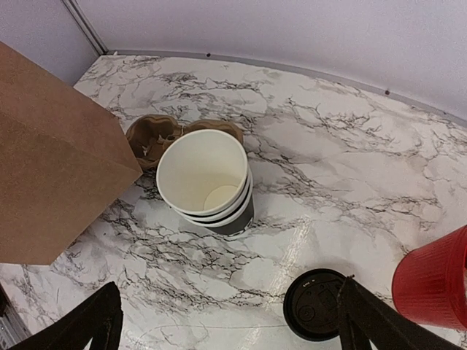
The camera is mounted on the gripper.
If air were blown at the black lid from the outside inward toward the photo's middle, which way would the black lid be pushed, left or right?

left

From the camera's own point of view, is the black lid toward its right or left?

right

With scissors working down from the picture's top, which of the black lid or the cup do they reach first?

the cup

